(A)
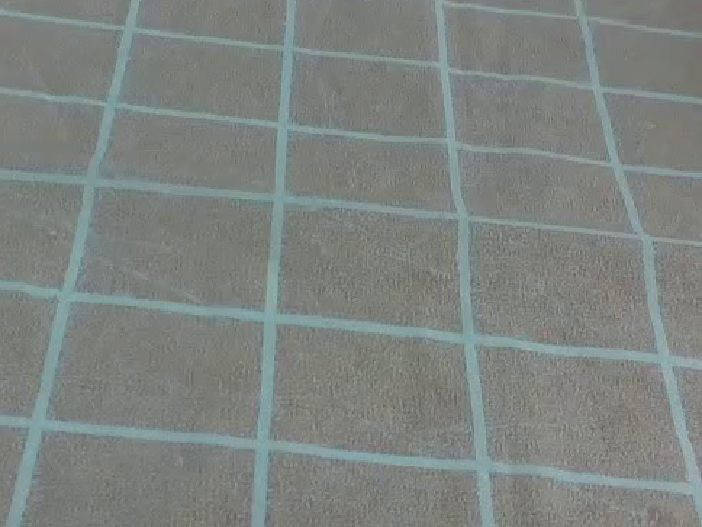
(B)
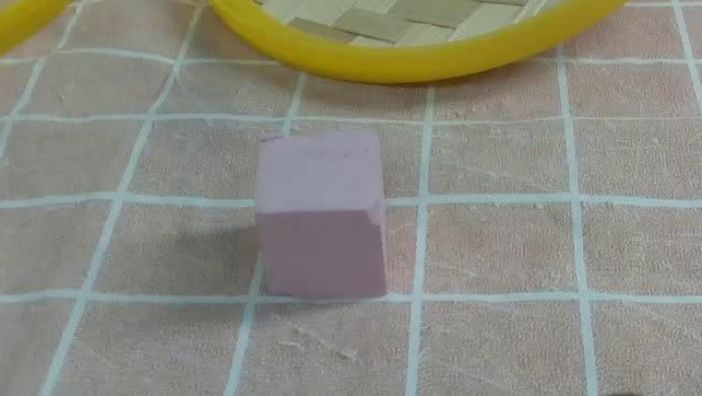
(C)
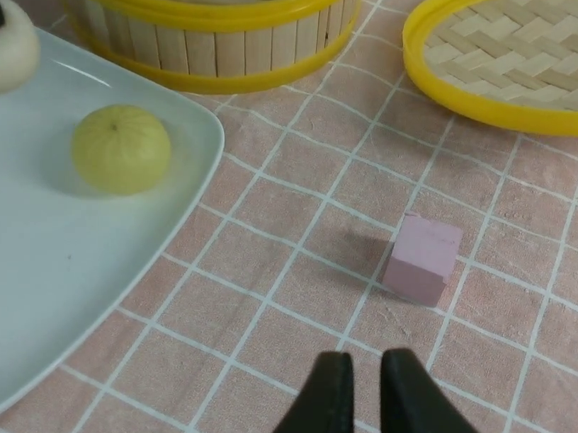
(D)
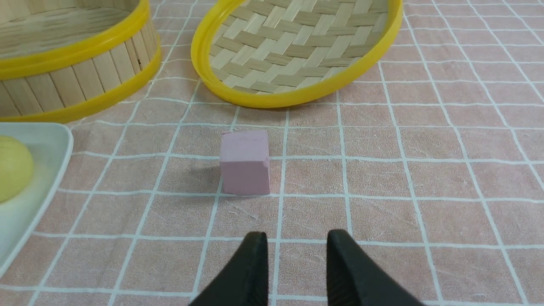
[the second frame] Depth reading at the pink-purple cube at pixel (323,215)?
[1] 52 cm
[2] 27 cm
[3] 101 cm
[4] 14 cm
[2] 27 cm
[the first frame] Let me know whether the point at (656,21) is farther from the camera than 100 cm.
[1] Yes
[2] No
[2] No
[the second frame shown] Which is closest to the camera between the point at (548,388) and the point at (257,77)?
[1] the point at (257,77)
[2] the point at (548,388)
[2] the point at (548,388)
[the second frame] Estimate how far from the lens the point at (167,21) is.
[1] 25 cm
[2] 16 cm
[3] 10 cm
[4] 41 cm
[4] 41 cm
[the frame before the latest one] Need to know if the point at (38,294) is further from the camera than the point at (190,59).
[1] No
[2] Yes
[1] No
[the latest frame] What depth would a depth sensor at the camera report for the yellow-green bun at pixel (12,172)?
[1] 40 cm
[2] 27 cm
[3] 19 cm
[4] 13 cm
[2] 27 cm
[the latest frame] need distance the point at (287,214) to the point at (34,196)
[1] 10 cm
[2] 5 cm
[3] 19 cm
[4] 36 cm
[3] 19 cm
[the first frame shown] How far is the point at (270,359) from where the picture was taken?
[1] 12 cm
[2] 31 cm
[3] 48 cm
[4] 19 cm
[2] 31 cm
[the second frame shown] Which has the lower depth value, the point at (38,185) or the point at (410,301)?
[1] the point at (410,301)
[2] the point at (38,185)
[1] the point at (410,301)
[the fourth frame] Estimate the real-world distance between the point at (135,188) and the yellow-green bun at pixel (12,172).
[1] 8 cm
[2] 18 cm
[1] 8 cm
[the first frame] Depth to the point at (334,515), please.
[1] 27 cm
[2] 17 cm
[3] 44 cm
[1] 27 cm
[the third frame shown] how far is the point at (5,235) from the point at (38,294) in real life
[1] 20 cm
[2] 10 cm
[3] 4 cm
[3] 4 cm
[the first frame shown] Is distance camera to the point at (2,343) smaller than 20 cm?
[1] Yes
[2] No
[2] No
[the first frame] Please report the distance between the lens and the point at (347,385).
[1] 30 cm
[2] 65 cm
[1] 30 cm
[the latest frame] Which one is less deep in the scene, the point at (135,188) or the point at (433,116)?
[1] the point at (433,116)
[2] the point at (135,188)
[2] the point at (135,188)
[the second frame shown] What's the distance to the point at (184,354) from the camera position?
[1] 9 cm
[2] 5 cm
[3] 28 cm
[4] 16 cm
[3] 28 cm
